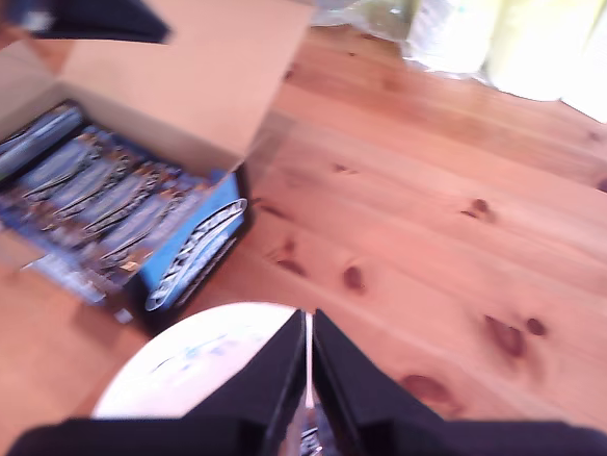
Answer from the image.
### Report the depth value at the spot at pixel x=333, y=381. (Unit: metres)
0.091 m.

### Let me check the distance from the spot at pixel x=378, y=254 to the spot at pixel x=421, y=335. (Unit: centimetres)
8.5 cm.

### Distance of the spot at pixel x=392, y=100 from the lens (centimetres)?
57.7 cm.

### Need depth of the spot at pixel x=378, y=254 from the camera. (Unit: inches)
16.9 in.

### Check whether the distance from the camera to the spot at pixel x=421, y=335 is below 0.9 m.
Yes.

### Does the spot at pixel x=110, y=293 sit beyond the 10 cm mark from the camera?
Yes.

